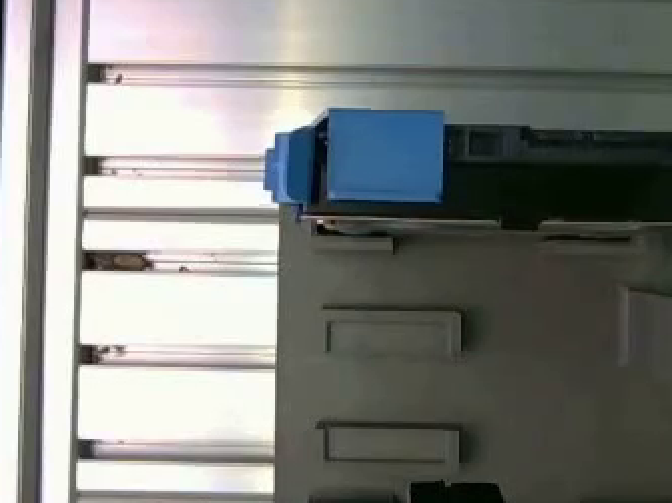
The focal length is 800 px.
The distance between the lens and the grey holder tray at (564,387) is 32.2cm.
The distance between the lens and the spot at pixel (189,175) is 34.4cm.
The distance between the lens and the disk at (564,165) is 17.8cm.
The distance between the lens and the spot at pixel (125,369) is 34.6cm.
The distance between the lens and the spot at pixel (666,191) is 17.6cm.
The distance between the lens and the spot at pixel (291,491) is 33.1cm.
